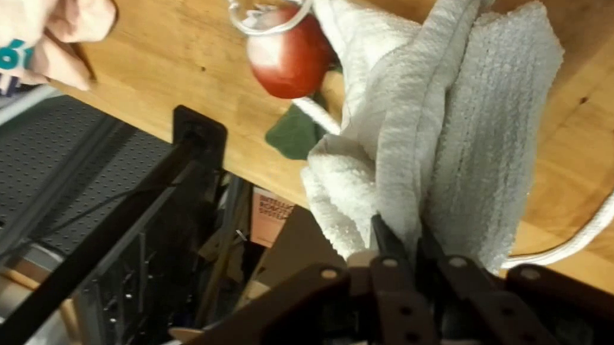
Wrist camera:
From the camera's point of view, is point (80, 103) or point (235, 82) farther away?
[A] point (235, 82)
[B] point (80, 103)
B
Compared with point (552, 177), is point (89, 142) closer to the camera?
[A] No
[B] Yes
A
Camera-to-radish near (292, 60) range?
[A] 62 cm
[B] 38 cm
B
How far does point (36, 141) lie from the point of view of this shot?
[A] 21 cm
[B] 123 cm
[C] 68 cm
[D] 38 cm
B
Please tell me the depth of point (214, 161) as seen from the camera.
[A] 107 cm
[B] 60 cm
B
